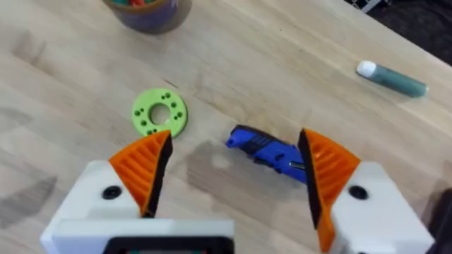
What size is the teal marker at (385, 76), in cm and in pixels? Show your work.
Physical size ≈ 13.7 cm
Edges: (357, 65), (426, 93)
Size in the image = √((426 - 357)² + (93 - 65)²) = 74 px
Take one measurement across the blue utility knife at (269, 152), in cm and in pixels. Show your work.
Physical size ≈ 4.8 cm
Edges: (264, 164), (276, 138)
Size in the image = √((276 - 264)² + (164 - 138)²) = 29 px
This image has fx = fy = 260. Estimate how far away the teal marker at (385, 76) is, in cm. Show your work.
Distance = focal length × physical size / size in the image = 260 × 13.7 / 74 = 48.1 cm
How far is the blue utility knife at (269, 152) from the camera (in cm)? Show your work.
Distance = focal length × physical size / size in the image = 260 × 4.8 / 29 = 43.0 cm
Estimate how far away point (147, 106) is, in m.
0.427
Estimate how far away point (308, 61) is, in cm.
48.9
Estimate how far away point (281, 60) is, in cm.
48.3
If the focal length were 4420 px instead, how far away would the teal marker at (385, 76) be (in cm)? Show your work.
Distance = focal length × physical size / size in the image = 4420 × 13.7 / 74 = 818.3 cm
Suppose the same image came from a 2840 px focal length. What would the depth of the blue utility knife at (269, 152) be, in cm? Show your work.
Distance = focal length × physical size / size in the image = 2840 × 4.8 / 29 = 470.1 cm
